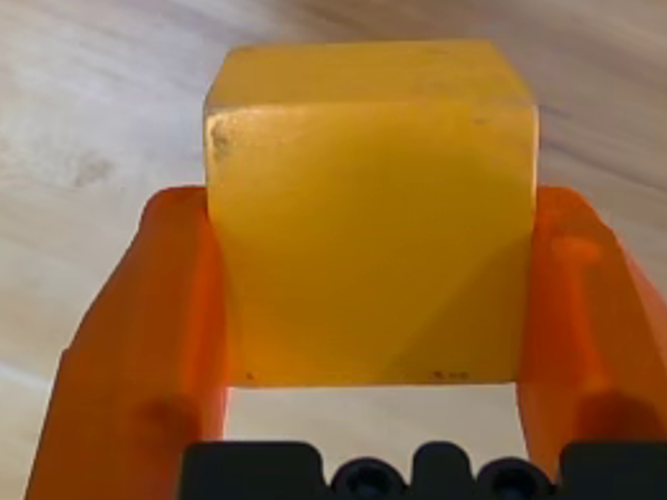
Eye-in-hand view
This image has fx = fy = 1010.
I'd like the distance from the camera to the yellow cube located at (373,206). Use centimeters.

I'd say 13 cm.

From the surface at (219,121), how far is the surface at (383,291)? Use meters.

About 0.03 m, straight-line.

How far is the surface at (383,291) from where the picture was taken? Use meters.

Its depth is about 0.13 m.

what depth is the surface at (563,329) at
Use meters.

It's about 0.12 m away.

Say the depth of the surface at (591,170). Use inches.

Approximately 9 in.

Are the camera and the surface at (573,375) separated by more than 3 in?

yes

